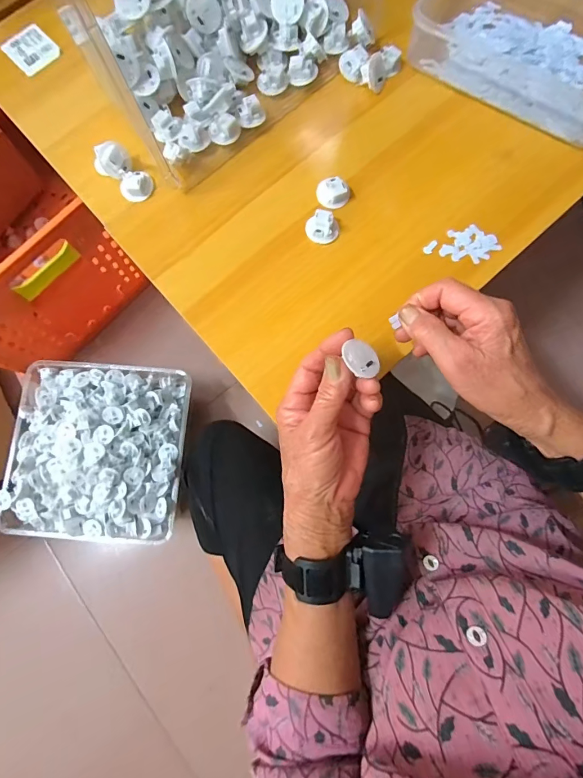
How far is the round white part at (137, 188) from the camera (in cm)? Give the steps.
Edges: (119, 186), (154, 186)
Actual span ≈ 3.6 cm
Apparent span = 154 - 119 = 35 px
Focal length ≈ 400 px
Distance from the camera = focal length × actual span / apparent span = 400 × 3.6 / 35 = 41.1 cm
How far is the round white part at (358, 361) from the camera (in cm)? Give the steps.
Edges: (359, 339), (359, 378)
Actual span ≈ 3.0 cm
Apparent span = 378 - 339 = 39 px
Distance from the camera = focal length × actual span / apparent span = 400 × 3.0 / 39 = 30.8 cm
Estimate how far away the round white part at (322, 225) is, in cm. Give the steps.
Edges: (322, 208), (322, 245)
Actual span ≈ 3.6 cm
Apparent span = 245 - 208 = 37 px
Distance from the camera = focal length × actual span / apparent span = 400 × 3.6 / 37 = 38.9 cm
